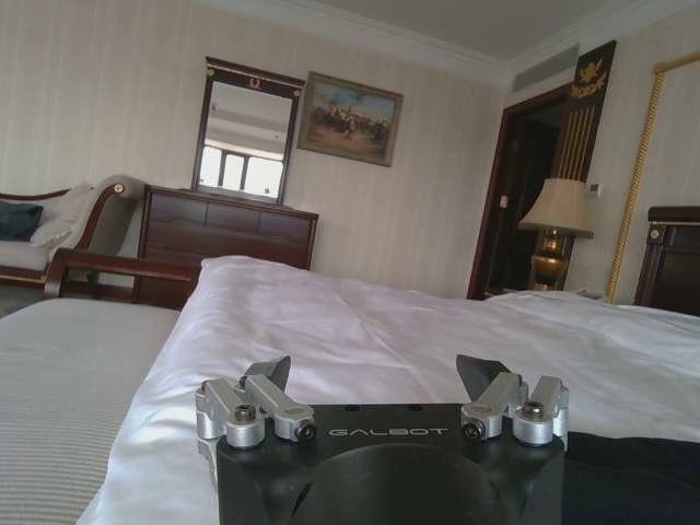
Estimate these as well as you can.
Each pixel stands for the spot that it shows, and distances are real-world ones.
Q: Checking: how far is the spot at pixel (503, 153) from the spot at pixel (229, 125)?
A: 7.7 feet.
Q: The spot at pixel (111, 48) — depth?
A: 10.1 feet.
Q: How far are the spot at pixel (639, 211) and the spot at pixel (111, 48) from each other?
A: 12.0 feet.
